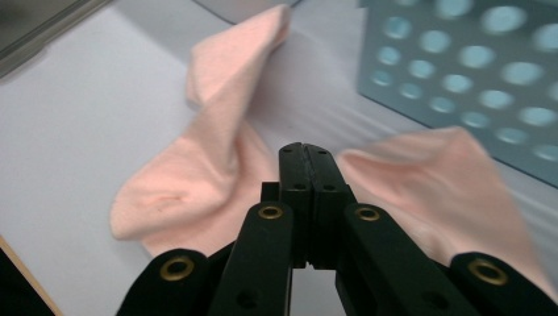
From the lens, the surface at <509, 249> is about 4.1 inches away.
Of the two, the surface at <74, 26> and the surface at <323, 42>, the one nearest the camera is the surface at <323, 42>.
The depth of the surface at <230, 109> is 5.0 inches.
Of the surface at <520, 216> and the surface at <511, 242>, the one farther from the camera is the surface at <520, 216>.
The camera is separated from the surface at <249, 78> by 5.3 inches.
The estimated distance from the surface at <511, 242> to the surface at <74, 26> is 11.7 inches.
